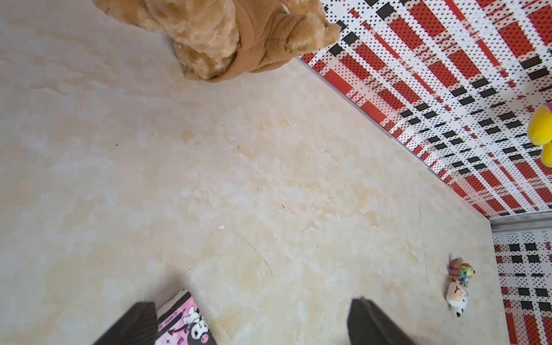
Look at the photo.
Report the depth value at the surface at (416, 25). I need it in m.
around 0.451 m
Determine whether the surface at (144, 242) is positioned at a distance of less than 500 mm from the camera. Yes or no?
yes
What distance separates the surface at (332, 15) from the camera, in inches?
around 18.2 in
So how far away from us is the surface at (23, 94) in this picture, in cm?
around 22.4 cm
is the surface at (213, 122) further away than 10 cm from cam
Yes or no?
yes
